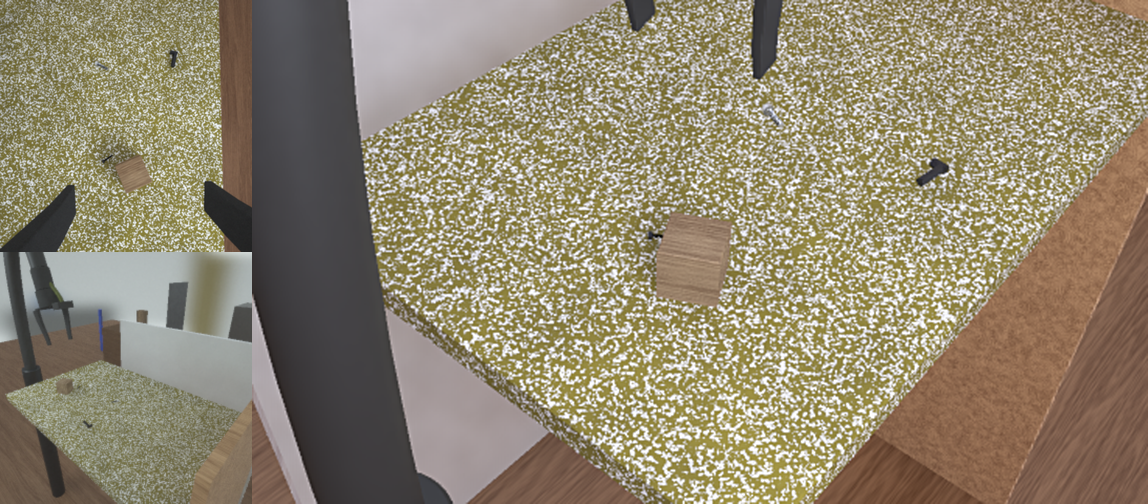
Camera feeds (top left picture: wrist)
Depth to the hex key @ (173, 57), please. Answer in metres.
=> 0.354m
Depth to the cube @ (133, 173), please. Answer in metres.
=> 0.275m
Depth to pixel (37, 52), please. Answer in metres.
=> 0.359m
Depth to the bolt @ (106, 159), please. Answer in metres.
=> 0.320m
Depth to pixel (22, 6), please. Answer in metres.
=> 0.376m
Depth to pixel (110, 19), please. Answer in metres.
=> 0.375m
